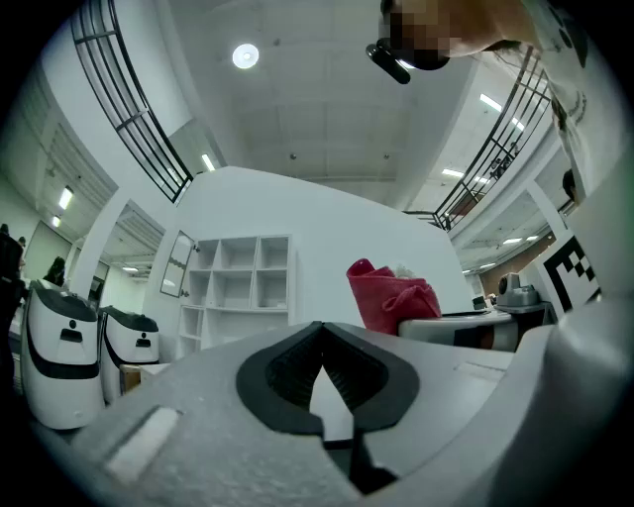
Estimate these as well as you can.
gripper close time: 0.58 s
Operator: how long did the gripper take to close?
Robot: The gripper took 0.58 s to close.
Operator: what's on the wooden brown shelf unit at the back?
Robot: The shelf unit is white, not wooden brown, and its compartments look mostly empty.
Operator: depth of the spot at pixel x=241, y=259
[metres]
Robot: 1.43
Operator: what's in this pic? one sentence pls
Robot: A fisheye view past a black gripper in a bright white room, with shelves, a crumpled red item, white machines on the left and a person leaning in at the top right.
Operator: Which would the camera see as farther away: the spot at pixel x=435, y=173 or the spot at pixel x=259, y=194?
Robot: spot at pixel x=435, y=173
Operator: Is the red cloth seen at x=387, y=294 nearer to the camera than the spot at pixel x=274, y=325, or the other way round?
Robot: red cloth seen at x=387, y=294
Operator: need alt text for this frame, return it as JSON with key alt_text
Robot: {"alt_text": "Wide-angle gripper camera view of a white indoor space with black railings on the upper level"}
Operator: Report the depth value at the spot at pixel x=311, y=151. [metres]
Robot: 4.03
